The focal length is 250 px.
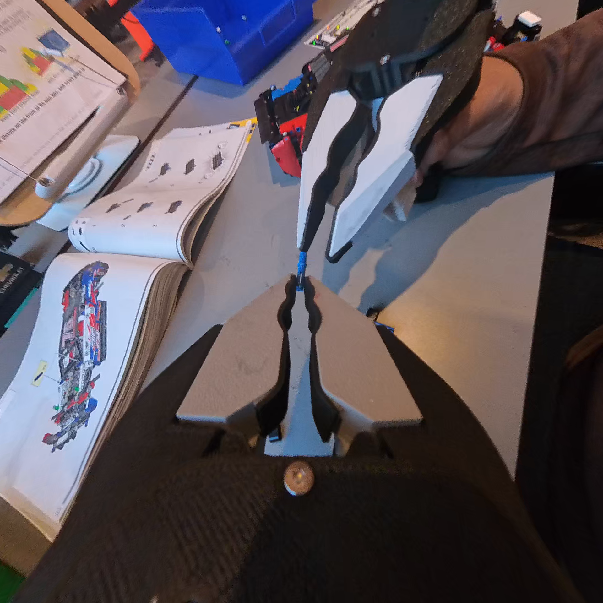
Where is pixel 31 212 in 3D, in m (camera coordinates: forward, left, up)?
(0.341, 0.364, 0.120)

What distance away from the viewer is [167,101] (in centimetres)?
51.4

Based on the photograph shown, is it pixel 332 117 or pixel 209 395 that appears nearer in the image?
pixel 209 395

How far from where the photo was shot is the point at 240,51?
0.391 meters

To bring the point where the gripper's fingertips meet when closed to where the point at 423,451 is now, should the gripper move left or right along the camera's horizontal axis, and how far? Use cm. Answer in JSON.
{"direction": "right", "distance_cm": 2.8}

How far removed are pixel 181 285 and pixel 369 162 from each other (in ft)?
0.789

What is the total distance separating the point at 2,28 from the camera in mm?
330

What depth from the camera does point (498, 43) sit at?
0.250 metres

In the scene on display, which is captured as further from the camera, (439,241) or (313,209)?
(439,241)

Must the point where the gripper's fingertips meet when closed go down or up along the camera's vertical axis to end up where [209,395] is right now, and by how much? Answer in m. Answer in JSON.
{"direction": "down", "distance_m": 0.041}

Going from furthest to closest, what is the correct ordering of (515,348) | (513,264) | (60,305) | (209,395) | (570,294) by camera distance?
(60,305) > (570,294) > (513,264) > (515,348) > (209,395)

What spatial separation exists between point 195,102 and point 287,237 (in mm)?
405

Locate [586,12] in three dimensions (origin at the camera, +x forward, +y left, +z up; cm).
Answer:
(33.9, -38.2, 38.7)

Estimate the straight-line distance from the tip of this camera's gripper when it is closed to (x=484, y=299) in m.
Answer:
0.142

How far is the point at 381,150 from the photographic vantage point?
13.1cm

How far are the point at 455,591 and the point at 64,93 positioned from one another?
595 mm

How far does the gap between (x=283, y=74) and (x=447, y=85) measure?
1.352ft

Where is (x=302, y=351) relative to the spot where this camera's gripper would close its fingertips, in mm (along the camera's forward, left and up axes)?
(63, -1, -58)

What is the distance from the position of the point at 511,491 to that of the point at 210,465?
0.201 ft

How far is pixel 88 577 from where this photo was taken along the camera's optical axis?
0.038 m

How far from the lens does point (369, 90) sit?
155 mm

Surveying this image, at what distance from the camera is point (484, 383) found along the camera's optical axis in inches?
6.62

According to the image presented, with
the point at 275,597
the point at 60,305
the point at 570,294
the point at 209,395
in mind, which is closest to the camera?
the point at 275,597

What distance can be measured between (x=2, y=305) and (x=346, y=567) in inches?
22.87

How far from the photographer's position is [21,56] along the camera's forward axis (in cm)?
34.0

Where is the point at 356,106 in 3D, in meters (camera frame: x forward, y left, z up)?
(0.146, -0.032, 0.113)

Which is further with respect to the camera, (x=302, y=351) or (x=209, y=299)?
(x=209, y=299)
